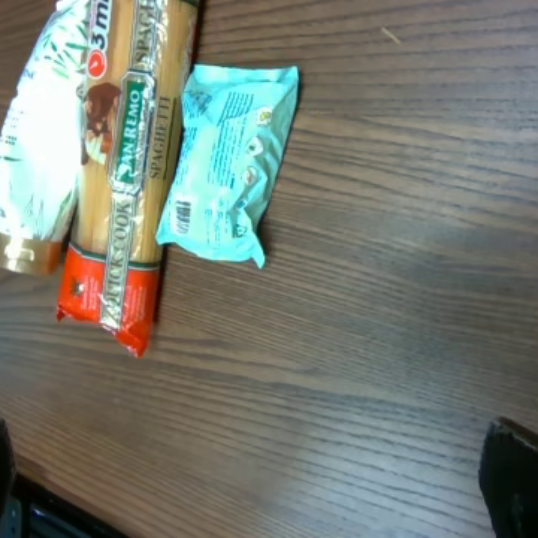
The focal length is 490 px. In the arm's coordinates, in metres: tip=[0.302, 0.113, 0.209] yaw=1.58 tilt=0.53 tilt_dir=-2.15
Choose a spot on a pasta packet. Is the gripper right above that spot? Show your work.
Pasta packet: at (139, 29)
Spot straight below the gripper: (405, 278)
Error right in the picture ≈ -0.170 m
Error up in the picture ≈ 0.156 m
Picture right, in the arm's axes = (cos(yaw), sin(yaw)) = (cos(1.58), sin(1.58)) = (-0.009, 1.000)
Picture up, in the arm's axes = (-sin(yaw), cos(yaw)) = (-1.000, -0.009)
Move = error right × picture right + error up × picture up = -0.170 × (-0.009, 1.000) + 0.156 × (-1.000, -0.009) = (-0.154, -0.171) m
Goal = tip + move = (0.302, 0.113) + (-0.154, -0.171) = (0.148, -0.058) m
Distance to move = √((-0.154)² + (-0.171)²) = 0.230 m
Lined up (within 0.02 m)? 0.230 ≥ 0.02, so no
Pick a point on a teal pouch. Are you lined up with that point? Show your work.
Teal pouch: at (239, 102)
Spot straight below the gripper: (405, 278)
Error right in the picture ≈ -0.101 m
Error up in the picture ≈ 0.106 m
Picture right, in the arm's axes = (cos(yaw), sin(yaw)) = (cos(1.58), sin(1.58)) = (-0.009, 1.000)
Picture up, in the arm's axes = (-sin(yaw), cos(yaw)) = (-1.000, -0.009)
Move = error right × picture right + error up × picture up = -0.101 × (-0.009, 1.000) + 0.106 × (-1.000, -0.009) = (-0.105, -0.102) m
Goal = tip + move = (0.302, 0.113) + (-0.105, -0.102) = (0.197, 0.011) m
Distance to move = √((-0.105)² + (-0.102)²) = 0.146 m
Lined up (within 0.02 m)? 0.146 ≥ 0.02, so no
